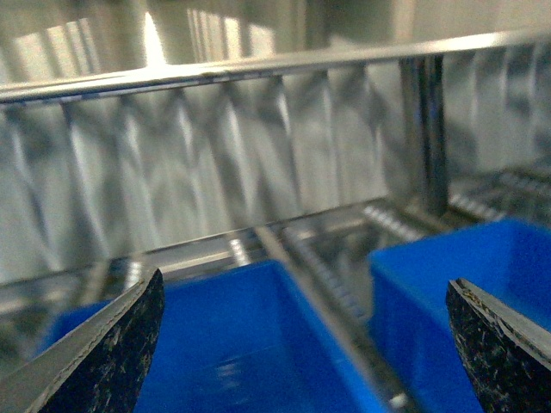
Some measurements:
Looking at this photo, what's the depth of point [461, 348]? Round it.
around 9 cm
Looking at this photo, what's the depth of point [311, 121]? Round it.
around 106 cm
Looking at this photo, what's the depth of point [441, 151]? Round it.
around 102 cm
